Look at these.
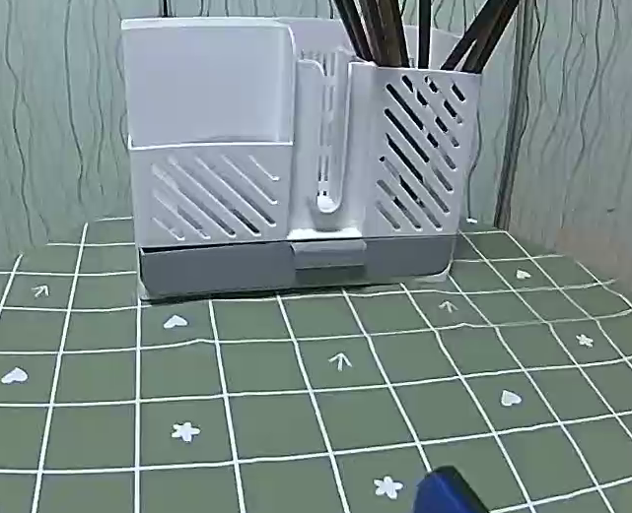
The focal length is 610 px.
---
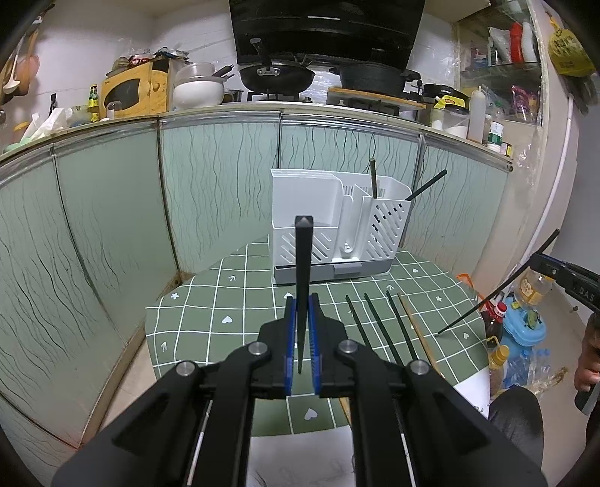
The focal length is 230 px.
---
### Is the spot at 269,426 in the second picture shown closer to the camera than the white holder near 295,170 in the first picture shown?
yes

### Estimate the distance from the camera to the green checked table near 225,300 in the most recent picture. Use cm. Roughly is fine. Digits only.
35

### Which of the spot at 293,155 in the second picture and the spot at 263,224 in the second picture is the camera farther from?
spot at 263,224 in the second picture

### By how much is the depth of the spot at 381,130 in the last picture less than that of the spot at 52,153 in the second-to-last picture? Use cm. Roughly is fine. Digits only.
17

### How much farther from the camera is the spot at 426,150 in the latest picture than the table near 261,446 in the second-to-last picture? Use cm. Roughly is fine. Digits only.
31

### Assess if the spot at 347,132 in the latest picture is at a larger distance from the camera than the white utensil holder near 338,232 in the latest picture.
yes

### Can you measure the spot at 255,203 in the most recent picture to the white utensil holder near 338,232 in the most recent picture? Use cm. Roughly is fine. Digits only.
46

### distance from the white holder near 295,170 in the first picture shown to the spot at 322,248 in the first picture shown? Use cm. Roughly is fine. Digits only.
6

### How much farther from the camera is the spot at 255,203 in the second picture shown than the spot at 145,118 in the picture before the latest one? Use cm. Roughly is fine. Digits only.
39

